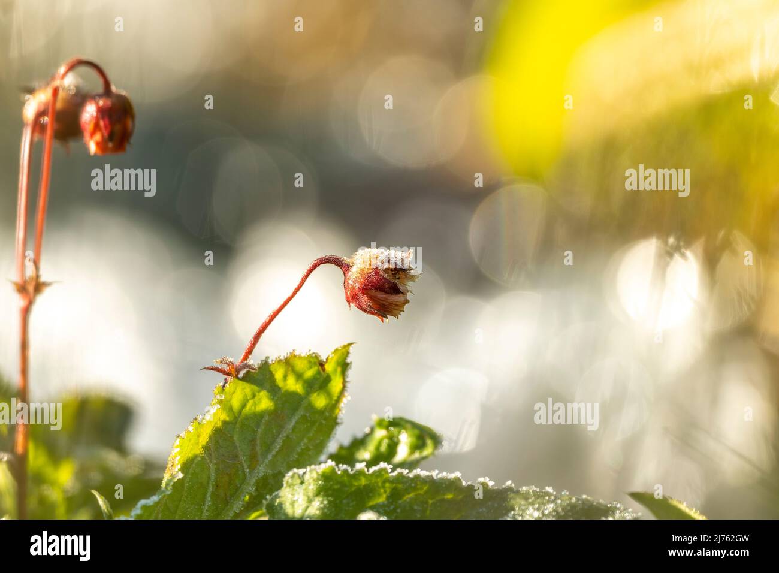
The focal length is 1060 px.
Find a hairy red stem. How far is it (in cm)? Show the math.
Location: (38, 245)
Opposite edges: (16, 513), (63, 64)
Size in pixels = sqrt((63 - 16)**2 + (513 - 64)**2) = 451 px
Real size ~ 9.0 cm
Distance from the camera = focal length * real size / size in pixels = 1060 * 9.0 / 451 = 21.2 cm
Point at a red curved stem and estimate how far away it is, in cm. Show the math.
Location: (50, 143)
Opposite edges: (38, 267), (78, 57)
Size in pixels = sqrt((78 - 38)**2 + (267 - 57)**2) = 214 px
Real size ~ 4.3 cm
Distance from the camera = focal length * real size / size in pixels = 1060 * 4.3 / 214 = 21.3 cm
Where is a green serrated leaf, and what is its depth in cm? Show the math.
Location: (418, 495)
Opposite edges: (272, 495), (633, 515)
Size in pixels = sqrt((633 - 272)**2 + (515 - 495)**2) = 362 px
Real size ~ 5.7 cm
Distance from the camera = focal length * real size / size in pixels = 1060 * 5.7 / 362 = 16.7 cm
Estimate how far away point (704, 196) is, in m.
0.305
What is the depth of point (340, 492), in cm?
16.5
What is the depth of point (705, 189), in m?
0.304
